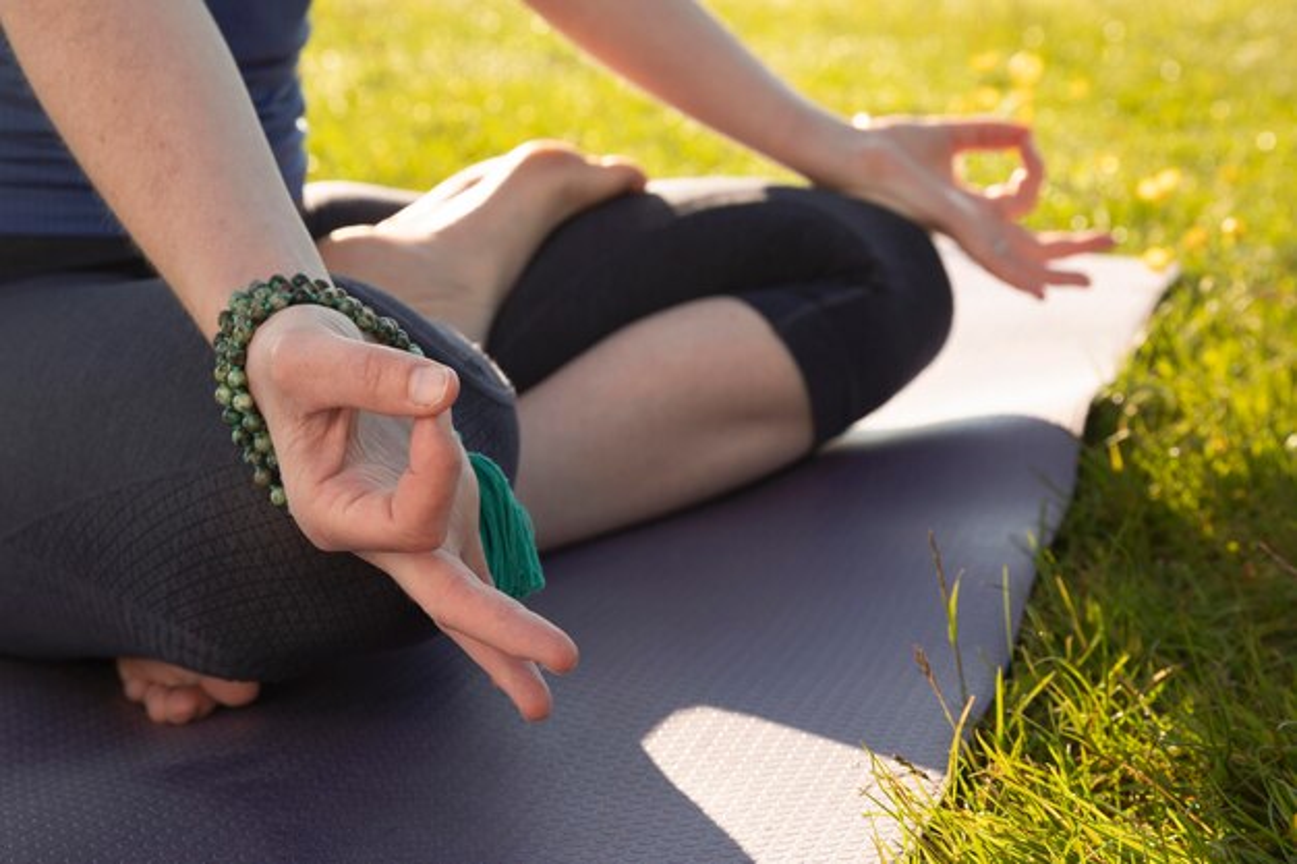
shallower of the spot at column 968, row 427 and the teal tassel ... the teal tassel
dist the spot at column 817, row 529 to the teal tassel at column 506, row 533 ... 0.45 metres
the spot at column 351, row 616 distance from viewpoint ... 1.29 metres
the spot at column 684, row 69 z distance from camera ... 1.76 metres
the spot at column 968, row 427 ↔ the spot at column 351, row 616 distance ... 0.63 metres
